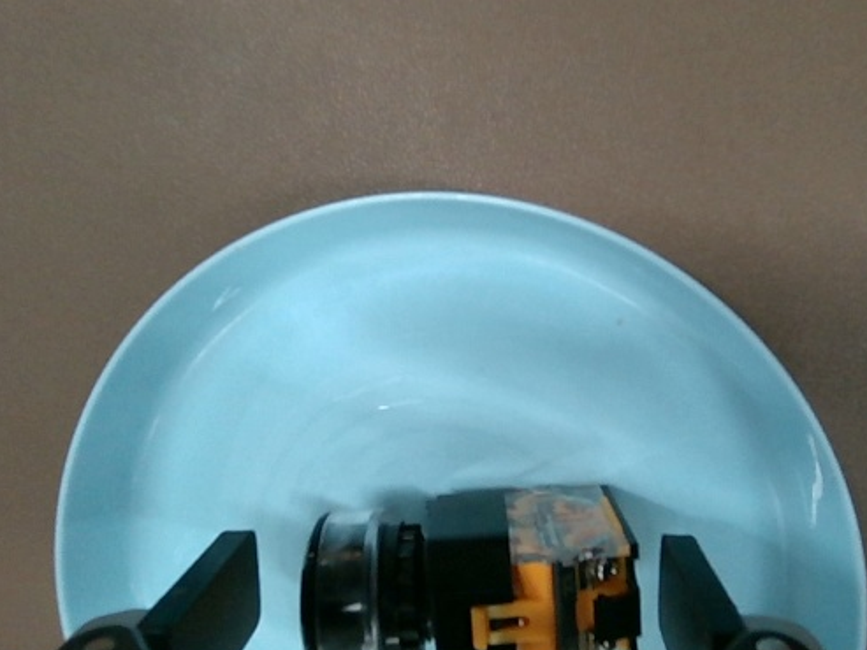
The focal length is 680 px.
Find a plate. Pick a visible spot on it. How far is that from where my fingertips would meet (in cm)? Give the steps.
Where the fingertips would meet: pixel (458, 572), depth ≈ 16.4 cm
Plate: pixel (400, 346), depth ≈ 15.9 cm
Forward = object depth - fingertip depth = 15.9 - 16.4 = -0.5 cm
Right of the fingertips ≈ -1.3 cm
Down from the fingertips ≈ -5.5 cm
Total distance = √(forward² + right² + down²) = √((-0.5)² + (-1.3)² + (-5.5)²) = 5.7 cm
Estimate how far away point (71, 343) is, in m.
0.175
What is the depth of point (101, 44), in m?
0.164
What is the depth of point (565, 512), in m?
0.147
